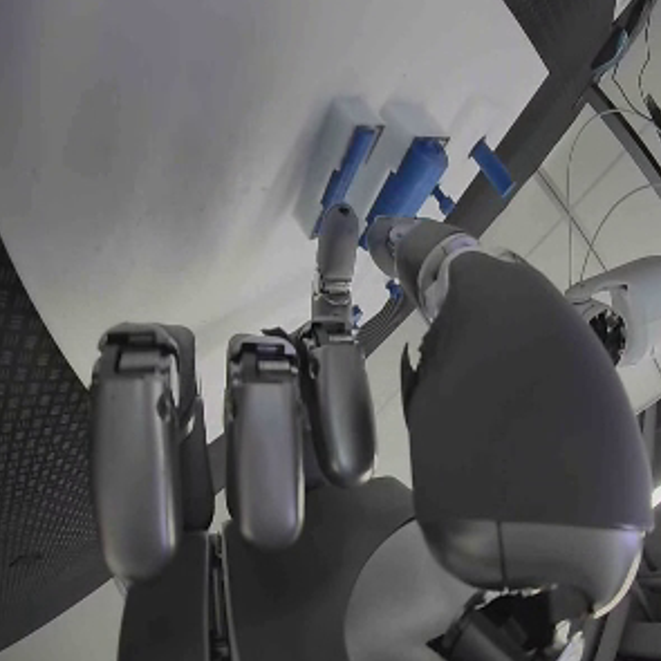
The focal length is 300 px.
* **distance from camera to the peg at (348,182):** 0.12 m
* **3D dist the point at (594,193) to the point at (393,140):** 1.54 m
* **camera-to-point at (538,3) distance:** 0.12 m
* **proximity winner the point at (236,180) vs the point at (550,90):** the point at (236,180)
